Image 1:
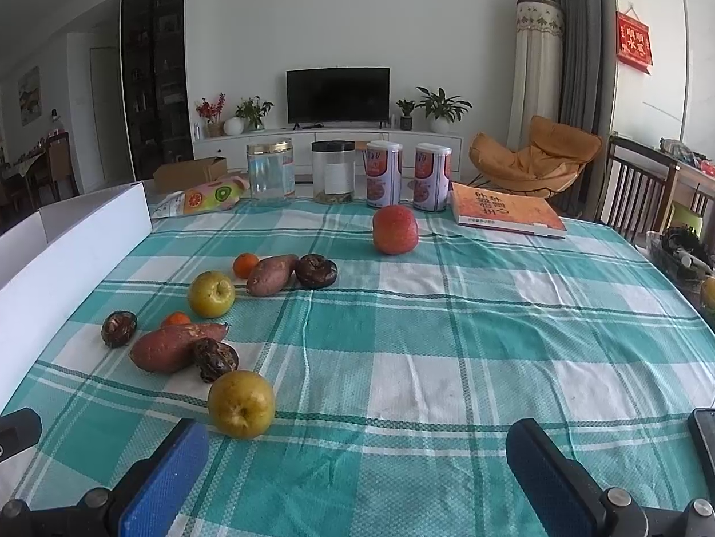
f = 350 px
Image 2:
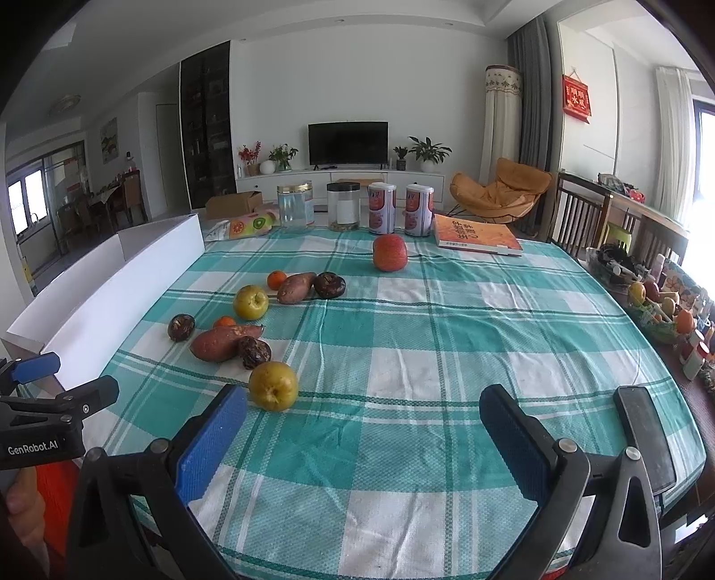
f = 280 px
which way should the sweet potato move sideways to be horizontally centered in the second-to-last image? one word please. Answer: Right
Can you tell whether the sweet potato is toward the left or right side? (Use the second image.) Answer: Left
